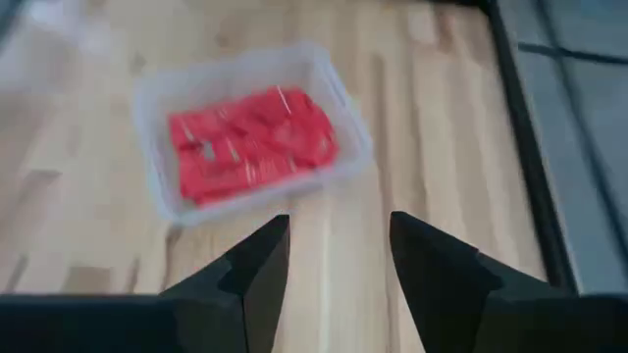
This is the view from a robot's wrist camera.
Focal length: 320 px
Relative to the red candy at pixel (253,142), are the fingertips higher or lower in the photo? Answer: lower
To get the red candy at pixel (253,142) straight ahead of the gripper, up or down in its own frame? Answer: down
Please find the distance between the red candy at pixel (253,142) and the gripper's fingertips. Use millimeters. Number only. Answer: 294
